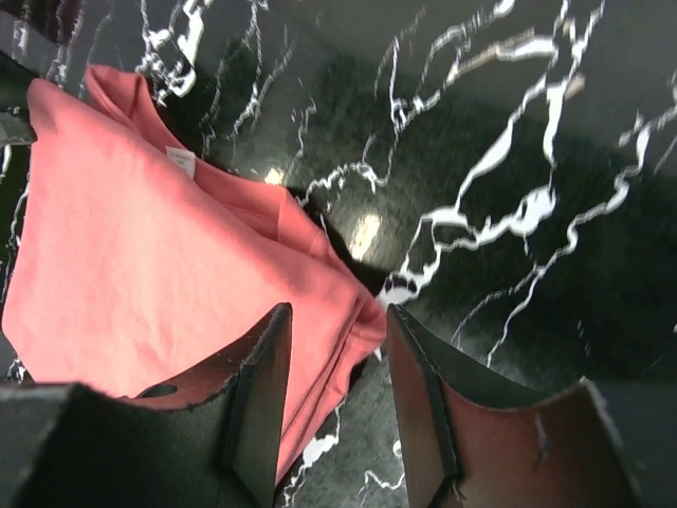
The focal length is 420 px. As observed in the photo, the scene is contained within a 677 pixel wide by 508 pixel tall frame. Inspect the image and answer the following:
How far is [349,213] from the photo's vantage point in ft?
0.675

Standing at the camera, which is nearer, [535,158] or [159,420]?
[159,420]

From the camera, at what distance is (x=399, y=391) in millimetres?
120

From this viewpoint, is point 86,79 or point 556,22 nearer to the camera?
point 556,22

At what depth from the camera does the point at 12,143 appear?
24.2cm

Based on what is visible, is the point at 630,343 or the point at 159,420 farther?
the point at 630,343

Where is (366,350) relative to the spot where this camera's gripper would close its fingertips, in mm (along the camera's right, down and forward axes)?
(13, 22, 38)

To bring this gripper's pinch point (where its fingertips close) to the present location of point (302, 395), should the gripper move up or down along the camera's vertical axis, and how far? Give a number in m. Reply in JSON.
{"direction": "down", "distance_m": 0.044}

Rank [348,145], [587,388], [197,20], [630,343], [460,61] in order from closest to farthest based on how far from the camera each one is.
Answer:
[587,388] < [630,343] < [460,61] < [348,145] < [197,20]

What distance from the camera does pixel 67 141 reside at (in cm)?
25.1

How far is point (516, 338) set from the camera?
17.2 cm

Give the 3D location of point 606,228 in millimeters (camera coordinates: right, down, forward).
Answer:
(100, -11, 155)

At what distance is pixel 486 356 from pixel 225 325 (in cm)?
12.6

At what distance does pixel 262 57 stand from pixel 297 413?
0.187 metres

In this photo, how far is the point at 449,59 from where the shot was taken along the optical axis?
0.179 m

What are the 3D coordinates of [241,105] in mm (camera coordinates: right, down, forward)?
(-57, -87, 234)

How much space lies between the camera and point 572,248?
0.527ft

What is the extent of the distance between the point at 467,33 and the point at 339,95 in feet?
0.211

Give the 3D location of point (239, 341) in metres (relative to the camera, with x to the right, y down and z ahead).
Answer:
(-0.027, 0.021, 0.106)

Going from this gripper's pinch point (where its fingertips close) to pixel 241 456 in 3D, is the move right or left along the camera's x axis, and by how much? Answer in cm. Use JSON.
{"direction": "left", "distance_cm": 1.7}

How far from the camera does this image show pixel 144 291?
0.243m

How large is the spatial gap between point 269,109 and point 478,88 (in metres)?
0.110

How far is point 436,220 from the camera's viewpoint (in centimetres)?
18.6

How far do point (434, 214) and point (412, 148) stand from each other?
0.032 m

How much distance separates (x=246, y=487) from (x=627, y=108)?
0.173 metres

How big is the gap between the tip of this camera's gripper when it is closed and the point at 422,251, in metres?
0.060

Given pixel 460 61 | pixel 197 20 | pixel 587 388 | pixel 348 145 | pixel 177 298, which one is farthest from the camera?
pixel 197 20
